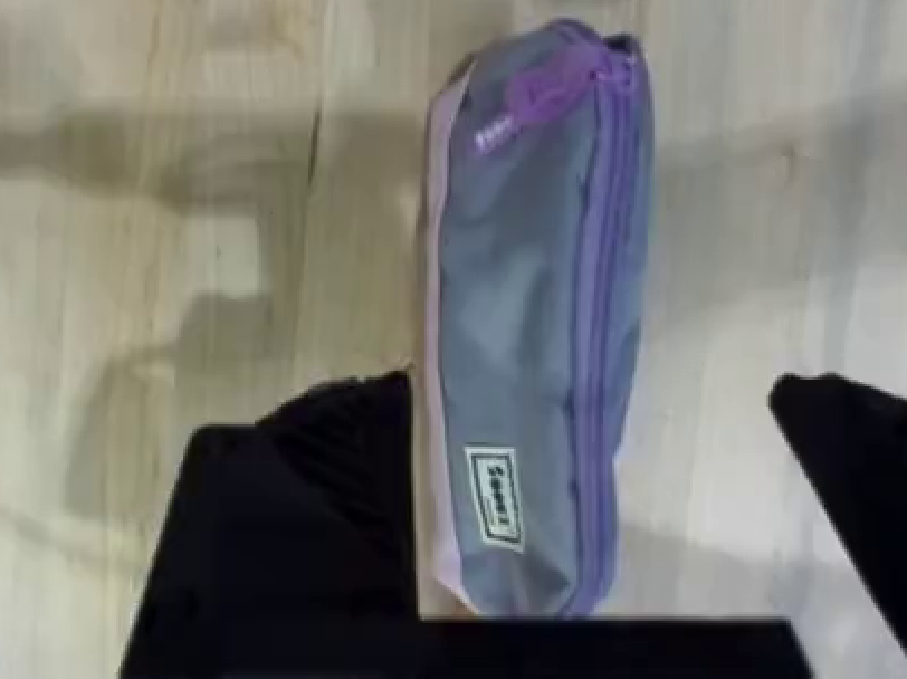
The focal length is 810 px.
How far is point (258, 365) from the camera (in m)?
0.334
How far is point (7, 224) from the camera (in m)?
0.314
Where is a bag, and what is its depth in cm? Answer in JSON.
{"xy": [541, 121], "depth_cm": 25.8}
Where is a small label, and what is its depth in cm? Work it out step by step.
Pixel: (492, 458)
Opposite edges: (489, 447), (500, 545)
Size in pixels = √((500 − 489)² + (545 − 447)²) = 99 px
Real size ≈ 3.6 cm
Depth = focal length × real size ÷ size in pixels = 810 × 3.6 ÷ 99 = 29.5 cm
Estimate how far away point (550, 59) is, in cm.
25.3
